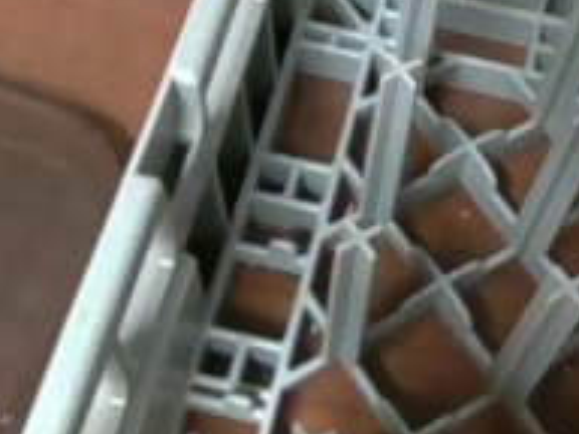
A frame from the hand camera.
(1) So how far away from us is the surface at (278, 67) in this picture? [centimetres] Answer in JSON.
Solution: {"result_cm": 35.6}
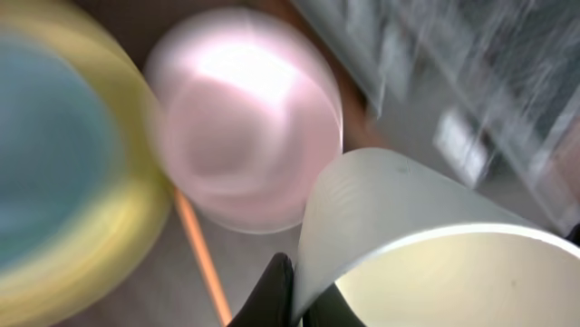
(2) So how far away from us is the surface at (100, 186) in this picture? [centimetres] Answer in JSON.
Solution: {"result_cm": 20.0}
